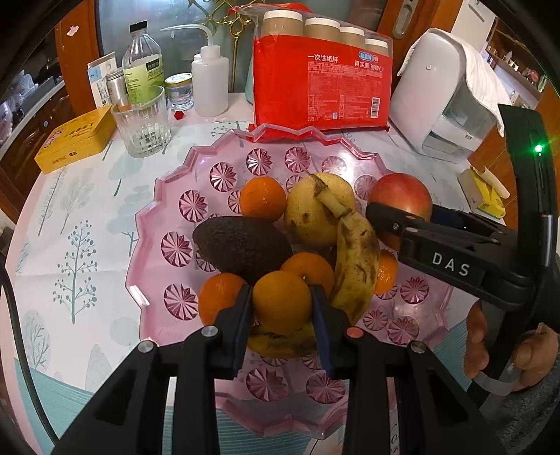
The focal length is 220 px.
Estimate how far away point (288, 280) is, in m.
0.108
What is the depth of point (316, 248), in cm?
18.8
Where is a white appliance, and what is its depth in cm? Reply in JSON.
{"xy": [434, 109], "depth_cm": 27.1}
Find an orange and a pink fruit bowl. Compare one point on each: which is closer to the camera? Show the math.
Orange: at (261, 196), depth ~ 18.2 cm
Pink fruit bowl: at (275, 395), depth ~ 11.2 cm
Comparison: 11.2 < 18.2
Closer: pink fruit bowl
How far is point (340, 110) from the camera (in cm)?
28.6
